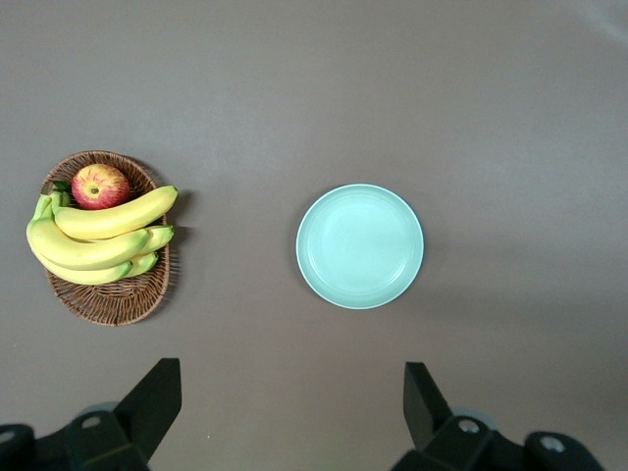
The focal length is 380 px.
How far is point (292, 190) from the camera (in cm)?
60.9
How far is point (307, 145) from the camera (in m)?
0.599
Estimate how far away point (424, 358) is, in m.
0.642
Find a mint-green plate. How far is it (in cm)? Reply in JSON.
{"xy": [360, 235], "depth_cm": 61.2}
